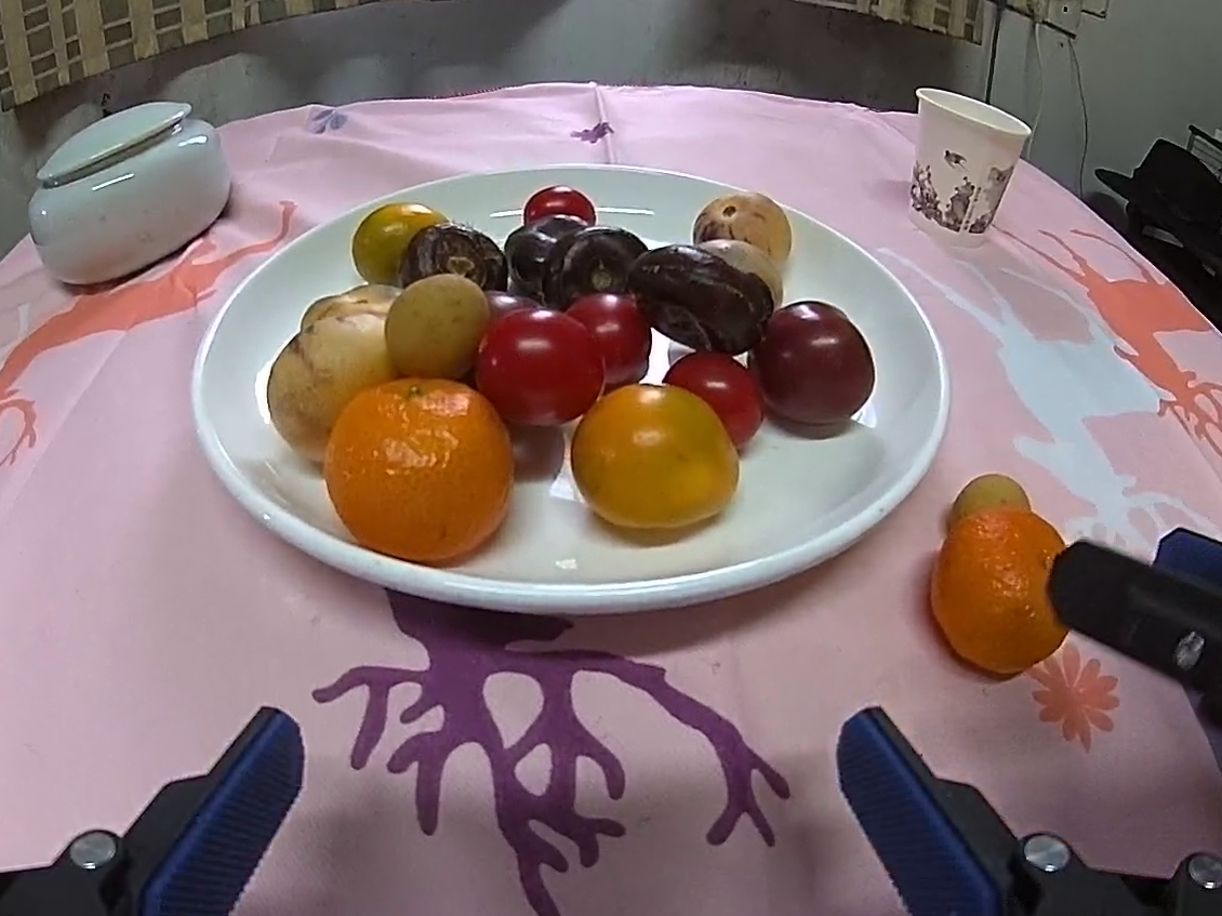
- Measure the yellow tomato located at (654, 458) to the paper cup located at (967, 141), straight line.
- It comes to 11.8 in.
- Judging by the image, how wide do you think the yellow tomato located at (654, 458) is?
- roughly 1.7 in
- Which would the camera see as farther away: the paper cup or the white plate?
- My answer is the paper cup.
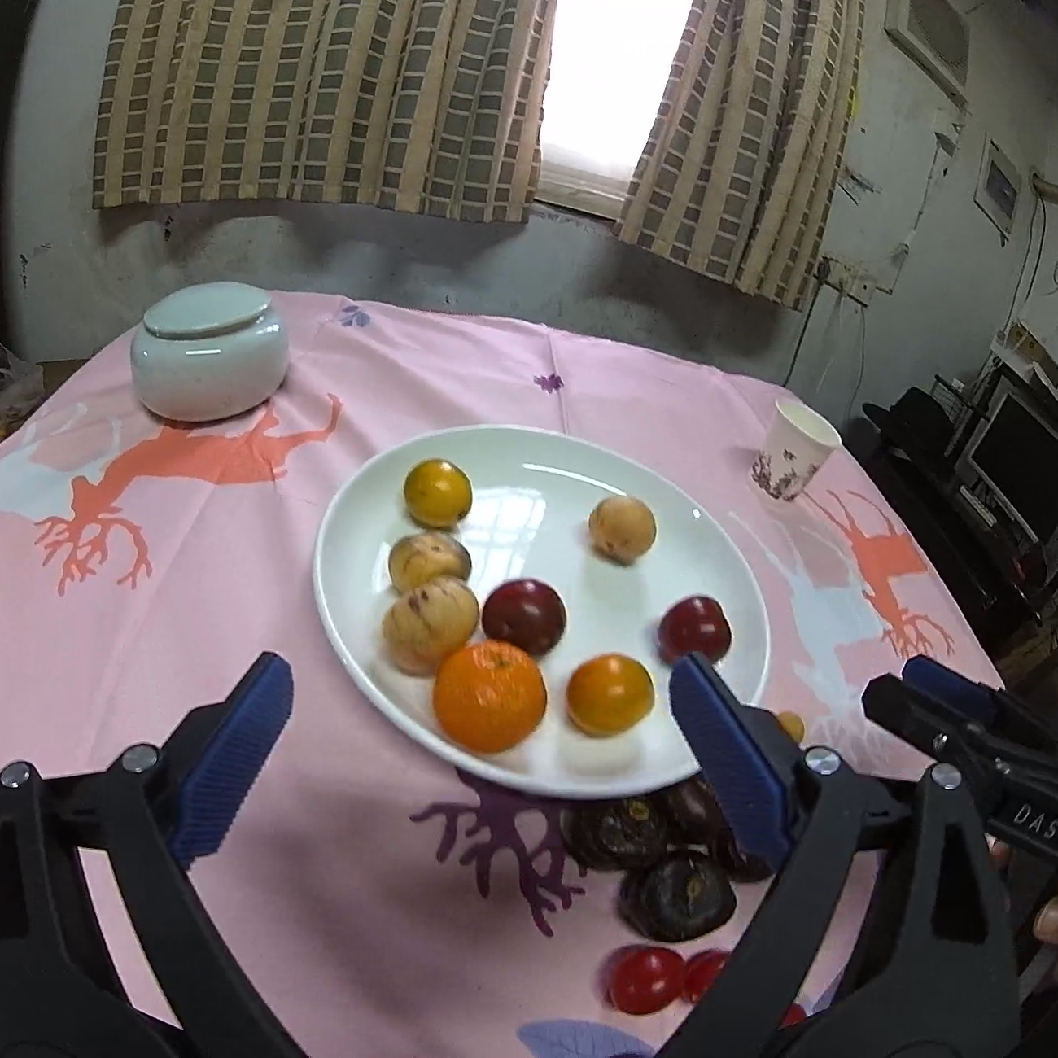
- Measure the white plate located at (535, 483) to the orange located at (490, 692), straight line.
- It comes to 7.4 in.
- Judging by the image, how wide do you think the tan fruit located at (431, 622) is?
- roughly 1.2 in
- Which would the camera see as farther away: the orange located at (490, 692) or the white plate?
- My answer is the white plate.
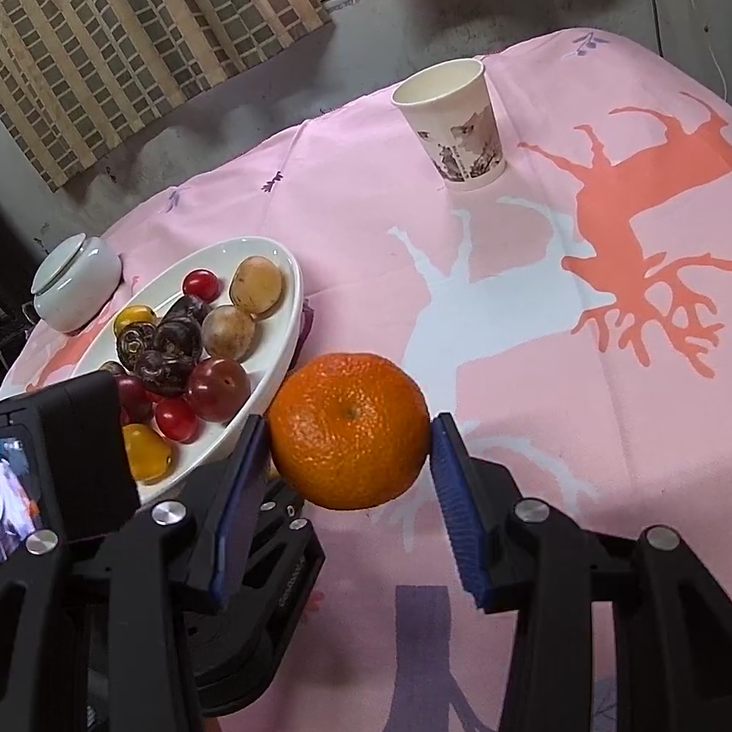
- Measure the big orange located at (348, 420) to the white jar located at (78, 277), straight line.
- It comes to 20.3 in.
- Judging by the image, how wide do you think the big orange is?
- roughly 1.6 in
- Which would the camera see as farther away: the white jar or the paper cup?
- My answer is the white jar.
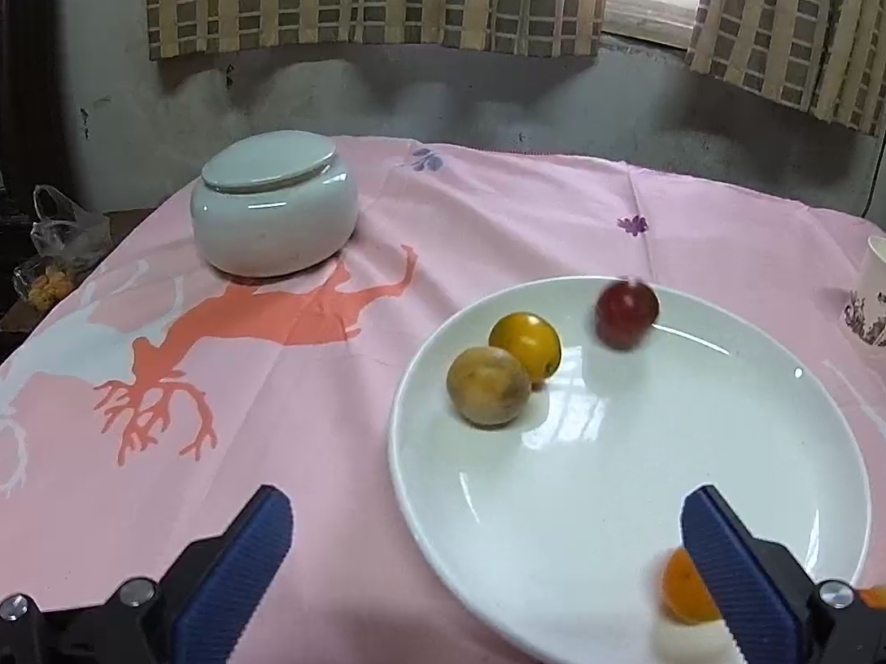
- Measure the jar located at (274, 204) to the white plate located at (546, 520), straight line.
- It comes to 10.6 in.
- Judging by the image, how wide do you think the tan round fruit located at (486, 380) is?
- roughly 1.6 in
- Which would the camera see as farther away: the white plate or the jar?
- My answer is the jar.
